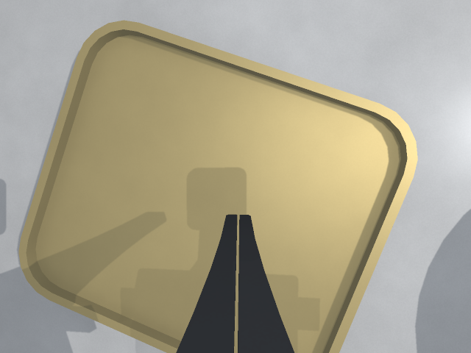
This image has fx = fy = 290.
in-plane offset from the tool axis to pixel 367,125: 7 cm to the right, then 2 cm up
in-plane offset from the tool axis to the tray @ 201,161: 2 cm to the left, then 0 cm up
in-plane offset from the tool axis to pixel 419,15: 10 cm to the right, then 8 cm up
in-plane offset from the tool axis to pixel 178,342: 4 cm to the left, then 10 cm down
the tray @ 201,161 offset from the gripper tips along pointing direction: 6 cm
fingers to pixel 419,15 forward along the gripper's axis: 8 cm
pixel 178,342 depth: 18 cm
